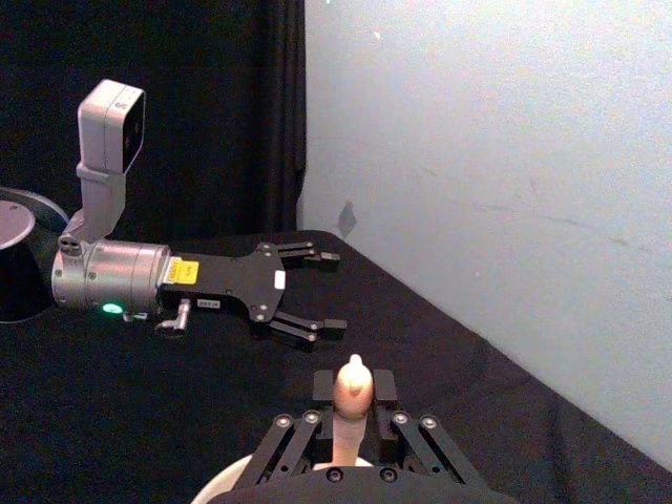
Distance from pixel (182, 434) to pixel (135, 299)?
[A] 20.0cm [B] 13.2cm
B
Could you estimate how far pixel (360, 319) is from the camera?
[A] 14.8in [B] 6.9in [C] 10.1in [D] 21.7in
D
